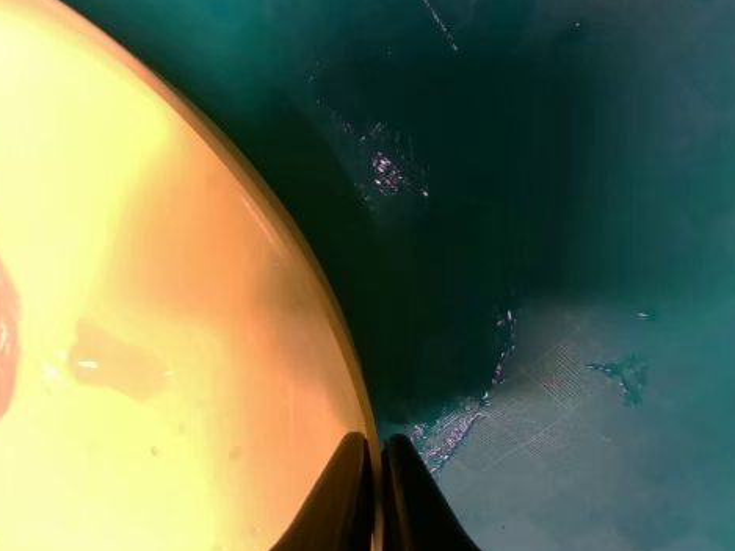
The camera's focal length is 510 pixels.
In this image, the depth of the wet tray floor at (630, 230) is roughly 3.3 inches.
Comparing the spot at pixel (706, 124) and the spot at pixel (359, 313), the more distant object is the spot at pixel (359, 313).
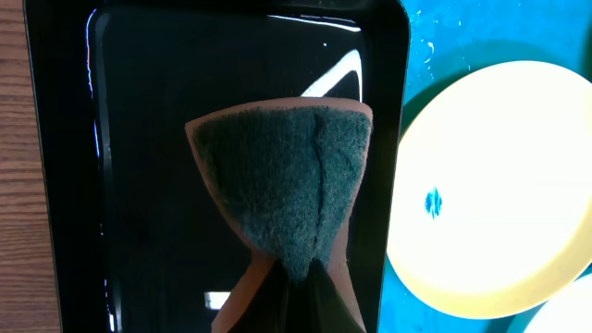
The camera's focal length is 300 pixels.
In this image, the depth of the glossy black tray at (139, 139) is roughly 7.4 inches.
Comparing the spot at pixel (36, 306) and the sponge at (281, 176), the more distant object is the spot at pixel (36, 306).
